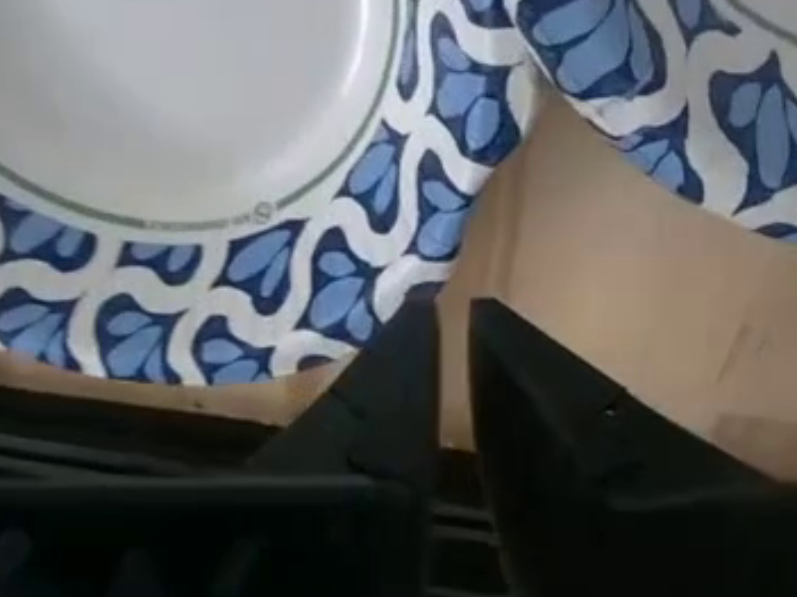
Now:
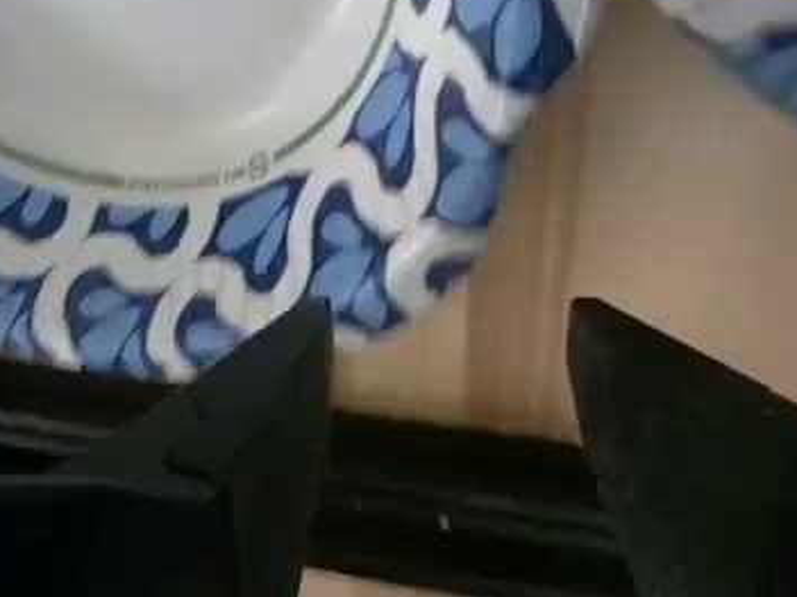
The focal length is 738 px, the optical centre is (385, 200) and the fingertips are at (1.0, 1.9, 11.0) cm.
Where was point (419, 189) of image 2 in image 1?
[402, 232]
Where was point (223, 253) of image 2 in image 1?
[233, 282]
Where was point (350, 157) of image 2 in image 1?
[343, 208]
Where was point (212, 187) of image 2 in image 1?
[222, 229]
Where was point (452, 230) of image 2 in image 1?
[428, 263]
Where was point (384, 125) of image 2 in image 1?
[373, 184]
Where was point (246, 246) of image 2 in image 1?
[253, 276]
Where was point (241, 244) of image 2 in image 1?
[249, 275]
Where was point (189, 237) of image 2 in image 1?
[203, 269]
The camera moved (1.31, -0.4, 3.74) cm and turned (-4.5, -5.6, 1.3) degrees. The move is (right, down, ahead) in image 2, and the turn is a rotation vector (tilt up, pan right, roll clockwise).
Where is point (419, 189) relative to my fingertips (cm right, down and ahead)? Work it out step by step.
In image 1: (402, 232)
Lens distortion: small
Corrected for the turn = (402, 232) rotated by (4.5, 5.6, -1.3) degrees = (475, 173)
Parallax in x = 475 - 419 = 56 px
Pixels from centre = 475 - 385 = 90 px
Depth = (focal length × move right - pixels from centre × move ahead) / parallax = (738 × 1.31 - 90 × 3.74) / 56 = (966.78 - 336.6) / 56 = 630.18 / 56 = 11.3 cm
Right of the camera = (x - centre x) × depth / focal length = (419 - 385) × 11.3 / 738 = 0.5 cm
Down from the camera = (y - centre y) × depth / focal length = (189 - 200) × 11.3 / 738 = -0.2 cm
From the fingertips = (right, down, depth) - fingertips = (0.5, -0.2, 11.3) - (1.0, 1.9, 11.0) = (-0.5, -2.1, 0.3) cm
Would closing now pinch that exact spot? no
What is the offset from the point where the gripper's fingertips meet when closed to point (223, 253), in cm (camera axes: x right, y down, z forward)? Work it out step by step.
In image 1: (233, 282)
Lens distortion: small
Corrected for the turn = (233, 282) rotated by (4.5, 5.6, -1.3) degrees = (309, 225)
Parallax in x = 309 - 223 = 86 px
Pixels from centre = 309 - 385 = -76 px
Depth = (focal length × move right - pixels from centre × move ahead) / parallax = (738 × 1.31 - (-76) × 3.74) / 86 = (966.78 - (-284.24)) / 86 = 1251.02 / 86 = 14.5 cm
Right of the camera = (x - centre x) × depth / focal length = (223 - 385) × 14.5 / 738 = -3.2 cm
Down from the camera = (y - centre y) × depth / focal length = (253 - 200) × 14.5 / 738 = 1.0 cm
From the fingertips = (right, down, depth) - fingertips = (-3.2, 1.0, 14.5) - (1.0, 1.9, 11.0) = (-4.2, -0.9, 3.5) cm
Would closing now pinch that exact spot? no
